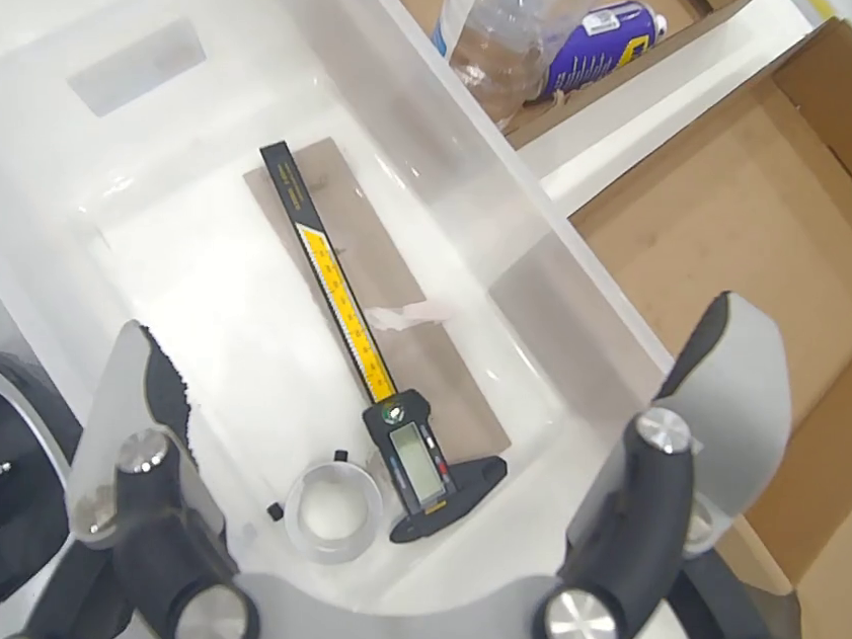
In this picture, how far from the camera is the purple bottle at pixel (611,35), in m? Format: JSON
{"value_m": 0.300}
